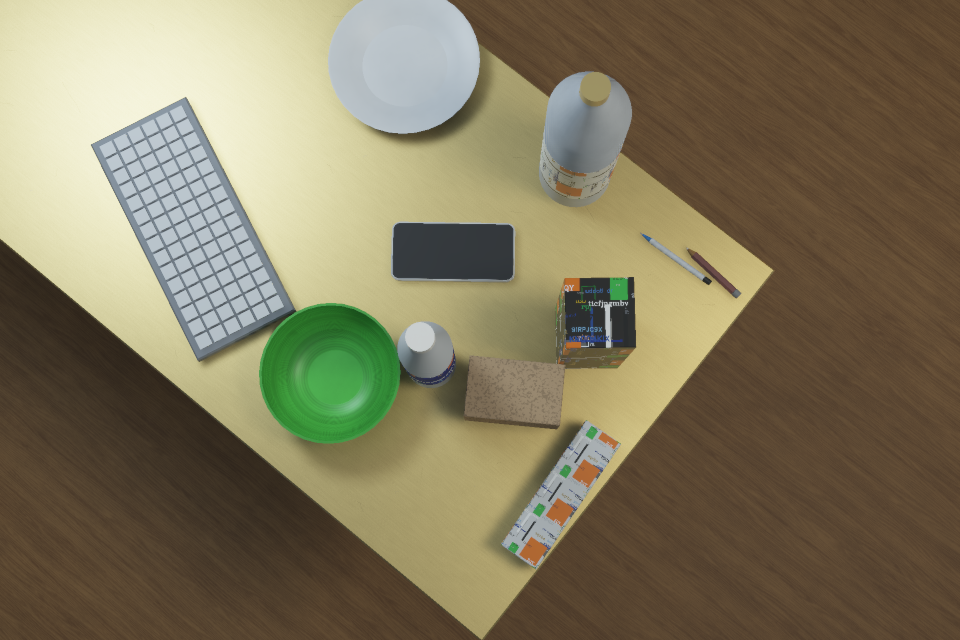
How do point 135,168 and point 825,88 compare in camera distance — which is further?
point 825,88

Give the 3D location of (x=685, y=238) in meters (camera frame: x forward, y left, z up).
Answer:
(1.499, -0.249, 0.099)

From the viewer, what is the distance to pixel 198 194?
149.6cm

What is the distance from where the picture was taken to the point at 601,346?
50.51 inches

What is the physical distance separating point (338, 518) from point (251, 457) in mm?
779

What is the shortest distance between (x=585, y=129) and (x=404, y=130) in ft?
1.052

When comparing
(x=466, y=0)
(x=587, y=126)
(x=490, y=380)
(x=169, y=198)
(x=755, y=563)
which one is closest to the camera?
(x=587, y=126)

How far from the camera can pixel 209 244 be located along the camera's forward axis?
1486 millimetres

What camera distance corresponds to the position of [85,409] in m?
2.210

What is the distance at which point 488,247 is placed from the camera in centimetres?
149.1

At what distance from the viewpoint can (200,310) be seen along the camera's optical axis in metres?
1.474

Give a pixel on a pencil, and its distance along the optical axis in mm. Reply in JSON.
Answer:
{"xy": [714, 273], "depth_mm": 1483}

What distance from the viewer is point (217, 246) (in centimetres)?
148.6

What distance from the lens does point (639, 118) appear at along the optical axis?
7.480 feet

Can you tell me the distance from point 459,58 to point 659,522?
3.264 feet

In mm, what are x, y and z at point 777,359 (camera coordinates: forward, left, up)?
(2210, -531, -71)

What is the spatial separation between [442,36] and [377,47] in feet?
0.268

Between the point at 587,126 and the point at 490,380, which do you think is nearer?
the point at 587,126
